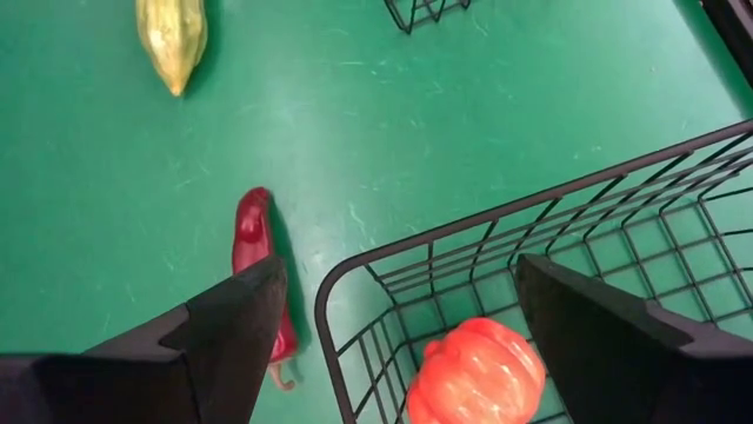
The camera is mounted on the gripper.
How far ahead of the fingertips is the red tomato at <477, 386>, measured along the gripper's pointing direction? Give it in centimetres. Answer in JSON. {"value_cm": 5.6}
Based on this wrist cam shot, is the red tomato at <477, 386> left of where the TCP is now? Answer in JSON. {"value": false}
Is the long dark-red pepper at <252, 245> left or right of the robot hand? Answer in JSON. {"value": "left"}
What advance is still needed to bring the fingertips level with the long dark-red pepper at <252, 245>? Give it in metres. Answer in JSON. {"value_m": 0.141}
